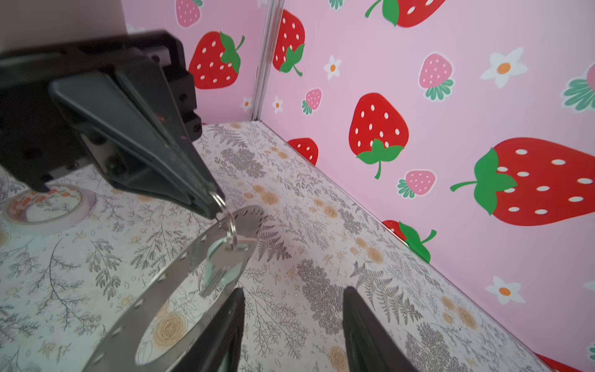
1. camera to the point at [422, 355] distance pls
Depth: 365 millimeters.
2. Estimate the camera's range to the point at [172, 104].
Around 108 millimeters.
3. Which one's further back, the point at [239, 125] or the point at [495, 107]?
The point at [239, 125], by depth.
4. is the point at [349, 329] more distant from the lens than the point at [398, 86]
No.
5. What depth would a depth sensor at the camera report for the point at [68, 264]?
310 millimeters.
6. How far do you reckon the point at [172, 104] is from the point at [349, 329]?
The distance is about 129 millimeters.
